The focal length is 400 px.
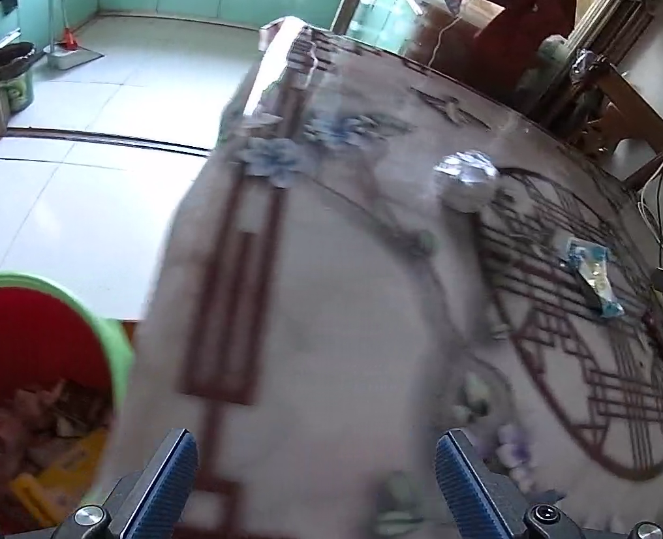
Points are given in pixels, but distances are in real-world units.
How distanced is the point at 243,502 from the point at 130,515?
13.2 cm

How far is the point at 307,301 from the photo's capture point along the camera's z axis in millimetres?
263

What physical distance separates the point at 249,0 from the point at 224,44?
0.40 metres

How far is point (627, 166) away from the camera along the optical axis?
0.80 m

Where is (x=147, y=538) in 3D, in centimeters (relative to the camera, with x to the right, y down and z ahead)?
(-4.0, 5.6, 6.5)

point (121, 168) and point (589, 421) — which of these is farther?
point (121, 168)

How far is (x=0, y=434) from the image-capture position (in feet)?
0.88

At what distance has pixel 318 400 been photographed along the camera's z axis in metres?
0.23

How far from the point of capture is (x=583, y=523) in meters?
0.23

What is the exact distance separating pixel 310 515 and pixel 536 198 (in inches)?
18.39

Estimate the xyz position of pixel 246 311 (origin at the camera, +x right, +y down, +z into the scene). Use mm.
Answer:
(-53, 26, 243)

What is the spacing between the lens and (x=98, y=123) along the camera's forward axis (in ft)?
4.38

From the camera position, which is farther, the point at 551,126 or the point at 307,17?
the point at 307,17

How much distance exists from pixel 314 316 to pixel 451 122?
38.9cm

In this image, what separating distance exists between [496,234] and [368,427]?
256 millimetres

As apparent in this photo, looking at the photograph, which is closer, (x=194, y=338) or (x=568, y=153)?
(x=194, y=338)

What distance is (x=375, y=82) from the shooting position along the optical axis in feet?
1.65

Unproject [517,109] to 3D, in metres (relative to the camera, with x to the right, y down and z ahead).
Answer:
(0.622, -0.553, 1.173)

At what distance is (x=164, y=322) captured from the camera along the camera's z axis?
22.7cm

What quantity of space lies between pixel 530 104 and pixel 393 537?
1.35m

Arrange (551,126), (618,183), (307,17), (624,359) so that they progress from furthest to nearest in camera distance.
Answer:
(307,17) → (551,126) → (618,183) → (624,359)

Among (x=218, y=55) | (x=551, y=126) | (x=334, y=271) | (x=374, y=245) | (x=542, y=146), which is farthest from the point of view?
(x=218, y=55)

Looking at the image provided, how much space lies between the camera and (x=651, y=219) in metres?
0.70
